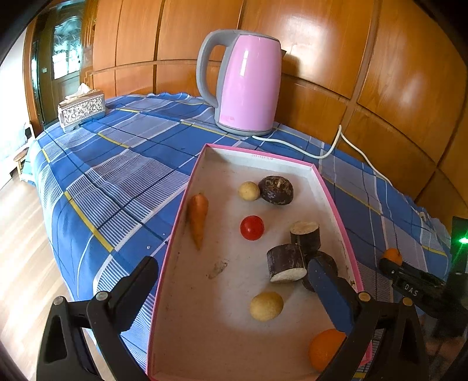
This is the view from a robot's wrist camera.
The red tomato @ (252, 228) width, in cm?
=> 2.5 centimetres
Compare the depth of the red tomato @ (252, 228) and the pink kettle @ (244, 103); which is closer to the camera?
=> The red tomato
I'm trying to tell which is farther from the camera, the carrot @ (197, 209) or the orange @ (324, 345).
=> The carrot
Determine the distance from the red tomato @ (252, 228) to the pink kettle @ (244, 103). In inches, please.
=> 11.1 inches
